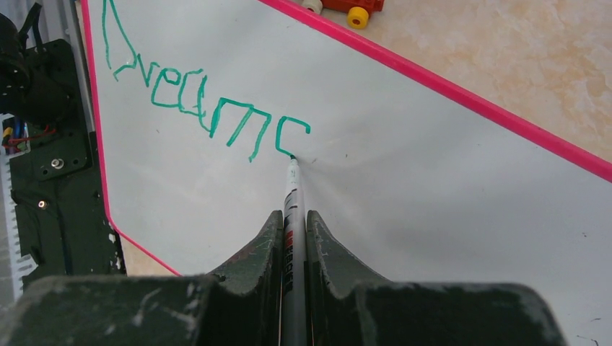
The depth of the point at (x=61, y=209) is 385 mm.
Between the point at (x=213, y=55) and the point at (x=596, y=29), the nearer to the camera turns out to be the point at (x=213, y=55).
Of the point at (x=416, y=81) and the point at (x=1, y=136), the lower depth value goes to the point at (x=416, y=81).
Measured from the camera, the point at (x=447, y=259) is 179 mm away.
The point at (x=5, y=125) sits 418 mm from the camera.
